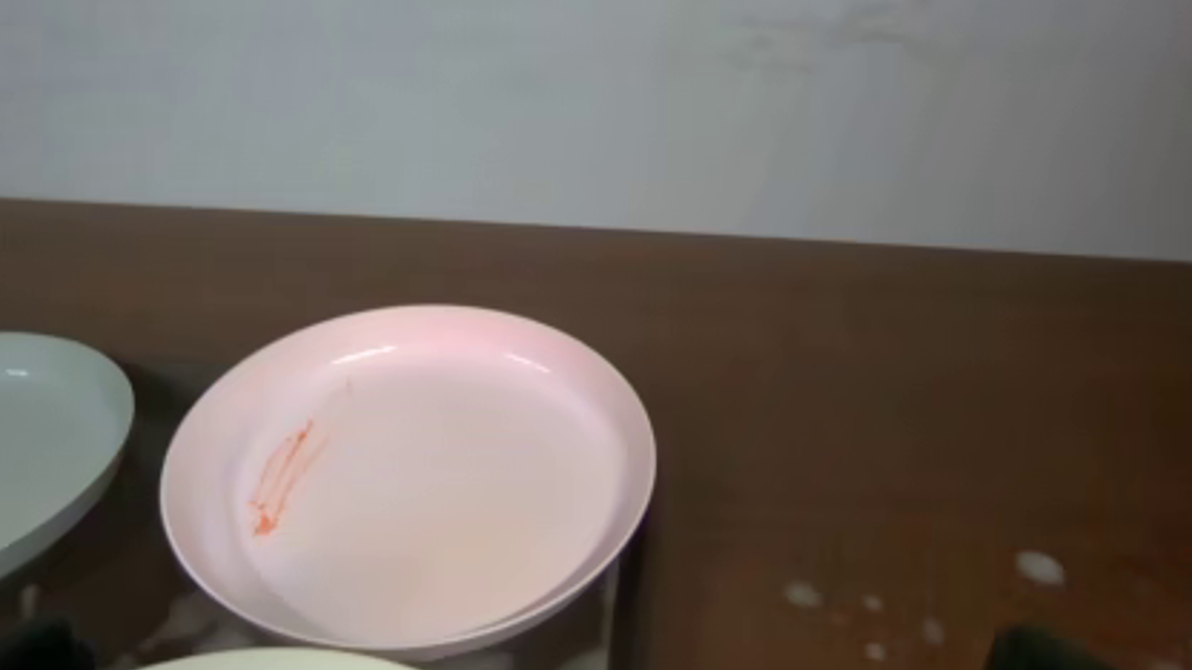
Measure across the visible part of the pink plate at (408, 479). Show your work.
Physical size: about 18.4 cm
Edge pixels: (161, 481), (654, 481)
Apparent size = 654 - 161 = 493 px
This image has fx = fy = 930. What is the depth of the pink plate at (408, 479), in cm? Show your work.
Distance from the camera = focal length * physical size / apparent size = 930 * 18.4 / 493 = 34.7 cm
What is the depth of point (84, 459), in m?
0.39
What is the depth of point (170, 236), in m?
0.61
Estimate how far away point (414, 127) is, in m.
0.61
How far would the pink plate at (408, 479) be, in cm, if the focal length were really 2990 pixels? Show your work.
Distance from the camera = focal length * physical size / apparent size = 2990 * 18.4 / 493 = 111.6 cm
